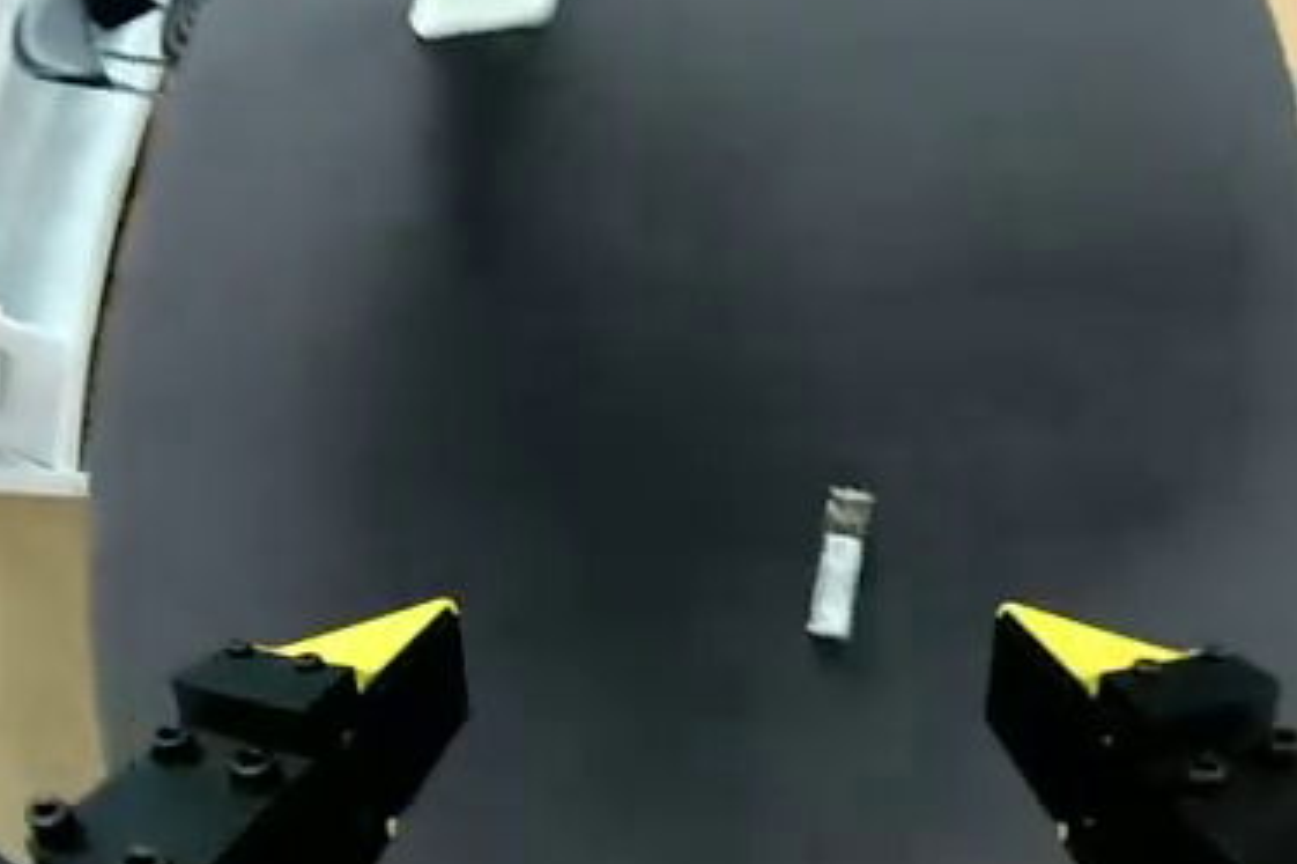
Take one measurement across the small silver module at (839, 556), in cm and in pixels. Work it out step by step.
True size ≈ 5.6 cm
Endpoints: (826, 636), (852, 488)
Apparent size = √((852 - 826)² + (636 - 488)²) = 150 px
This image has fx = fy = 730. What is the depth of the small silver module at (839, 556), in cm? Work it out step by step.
Distance from the camera = focal length × true size / apparent size = 730 × 5.6 / 150 = 27.3 cm
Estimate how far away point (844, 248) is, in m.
0.288
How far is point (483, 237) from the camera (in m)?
0.312
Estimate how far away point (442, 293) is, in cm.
30.9
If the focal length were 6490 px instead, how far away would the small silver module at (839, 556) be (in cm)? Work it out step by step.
Distance from the camera = focal length × true size / apparent size = 6490 × 5.6 / 150 = 242.3 cm
